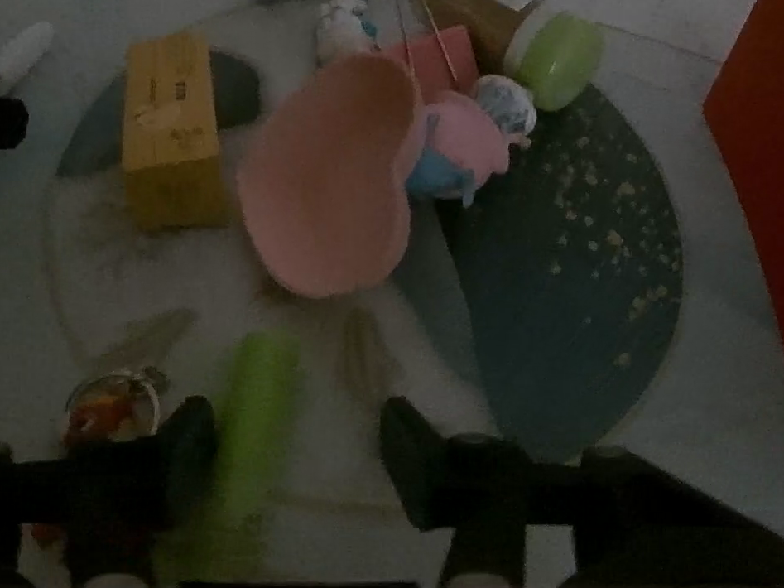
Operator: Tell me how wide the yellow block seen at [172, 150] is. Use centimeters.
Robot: I'd estimate 3.1 cm.
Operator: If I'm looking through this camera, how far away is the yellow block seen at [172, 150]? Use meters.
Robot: Somewhere near 0.190 m.
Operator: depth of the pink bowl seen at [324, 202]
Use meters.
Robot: It's about 0.189 m away.
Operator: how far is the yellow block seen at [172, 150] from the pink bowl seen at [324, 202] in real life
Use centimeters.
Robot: The distance is about 5.1 cm.
